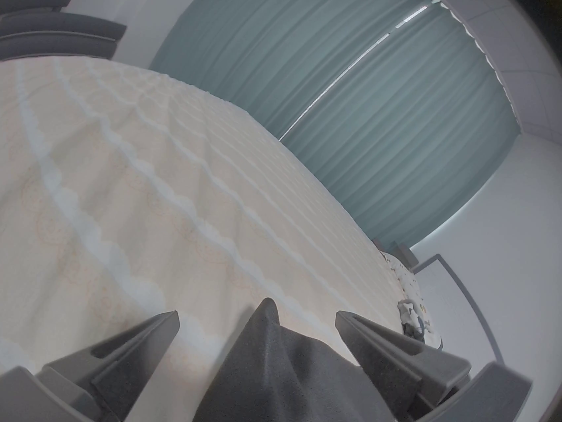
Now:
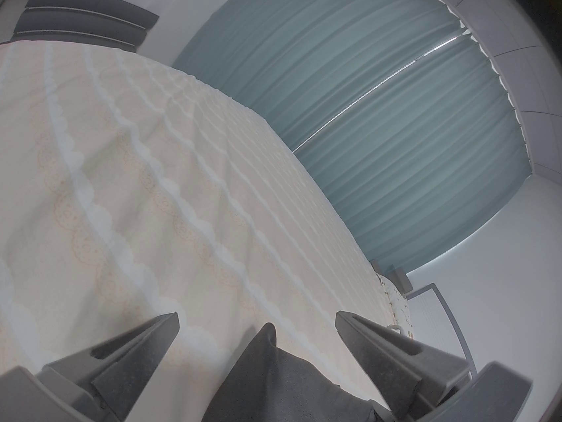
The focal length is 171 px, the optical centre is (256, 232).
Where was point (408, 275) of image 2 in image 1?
[411, 249]
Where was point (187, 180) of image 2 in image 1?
[162, 160]
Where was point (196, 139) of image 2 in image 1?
[171, 126]
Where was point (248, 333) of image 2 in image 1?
[246, 313]
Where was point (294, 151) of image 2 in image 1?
[280, 139]
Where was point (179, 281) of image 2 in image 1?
[154, 259]
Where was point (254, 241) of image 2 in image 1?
[243, 217]
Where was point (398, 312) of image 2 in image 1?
[407, 287]
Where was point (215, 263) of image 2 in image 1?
[198, 240]
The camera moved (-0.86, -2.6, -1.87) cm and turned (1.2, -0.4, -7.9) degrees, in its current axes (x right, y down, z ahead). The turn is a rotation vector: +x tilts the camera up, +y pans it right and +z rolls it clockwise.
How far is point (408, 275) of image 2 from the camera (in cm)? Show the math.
In image 1: (411, 249)
Lens distortion: too large to triangulate
Depth ≈ 139.9 cm
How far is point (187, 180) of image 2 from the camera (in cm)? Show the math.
In image 1: (162, 160)
Lens distortion: too large to triangulate
Depth ≈ 17.8 cm
